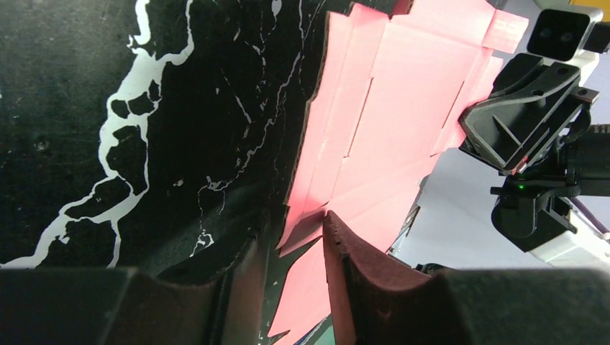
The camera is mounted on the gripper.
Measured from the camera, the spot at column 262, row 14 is 12 cm away.
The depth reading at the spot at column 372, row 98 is 13 cm.
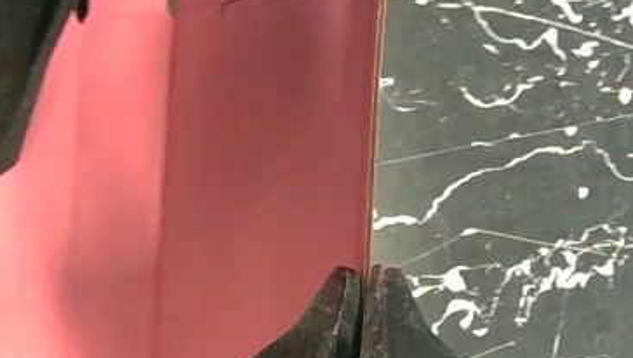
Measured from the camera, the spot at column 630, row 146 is 32 cm away.
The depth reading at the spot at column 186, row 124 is 21 cm.
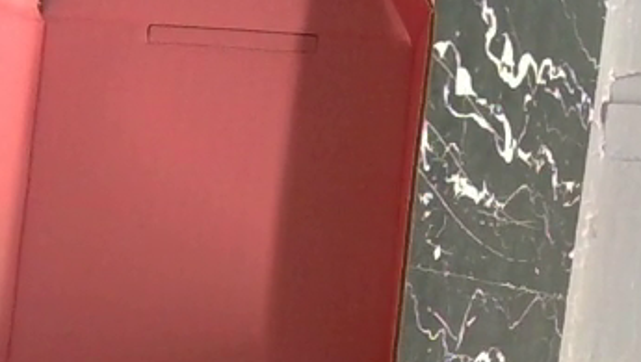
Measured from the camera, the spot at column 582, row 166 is 58 cm away.
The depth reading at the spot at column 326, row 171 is 16 cm.
